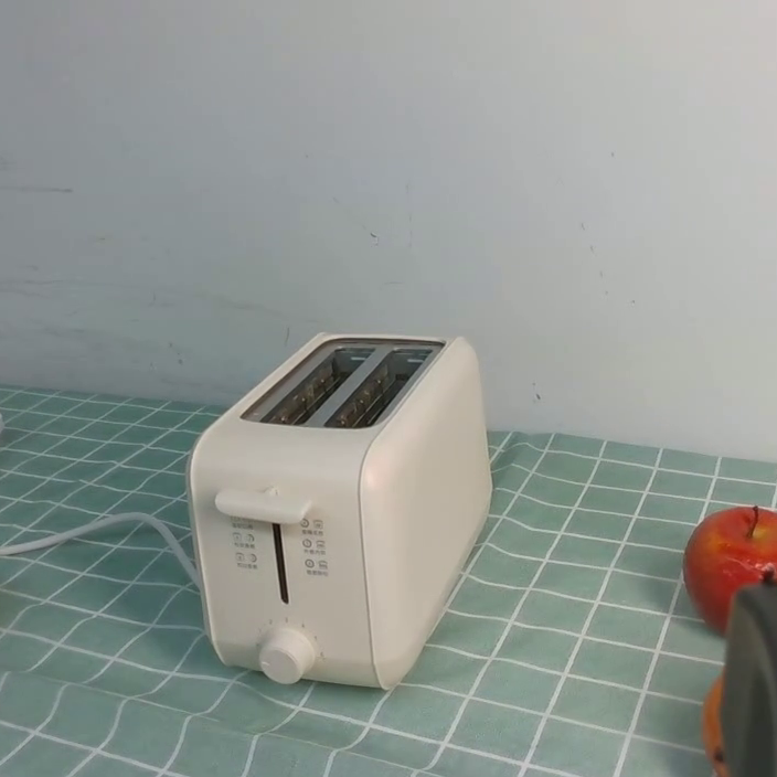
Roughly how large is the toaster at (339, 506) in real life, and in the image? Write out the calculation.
Actual size ≈ 24.3 cm
Endpoints: (339, 334), (339, 682)
Apparent size = 682 − 334 = 348 px
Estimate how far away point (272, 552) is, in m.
0.580
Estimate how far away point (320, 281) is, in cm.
98.2
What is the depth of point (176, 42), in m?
0.935
